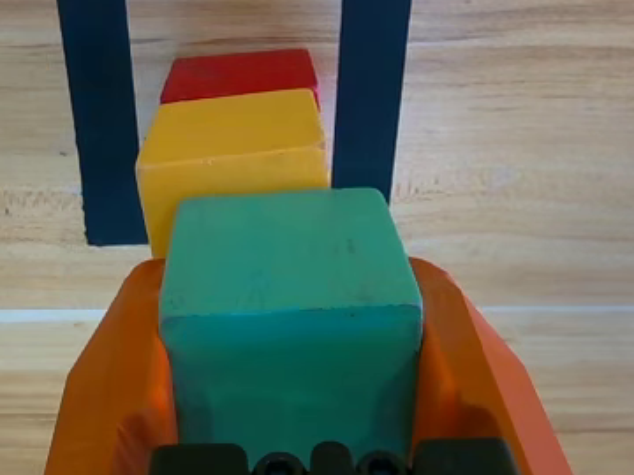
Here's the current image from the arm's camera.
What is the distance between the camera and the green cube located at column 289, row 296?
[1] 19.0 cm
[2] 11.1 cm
2
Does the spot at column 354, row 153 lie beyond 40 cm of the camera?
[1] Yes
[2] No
2
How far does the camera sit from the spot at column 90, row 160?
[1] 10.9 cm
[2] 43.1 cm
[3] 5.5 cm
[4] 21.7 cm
4
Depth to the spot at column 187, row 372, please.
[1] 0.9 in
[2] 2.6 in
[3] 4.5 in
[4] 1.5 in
3
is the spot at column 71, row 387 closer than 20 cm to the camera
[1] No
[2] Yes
2
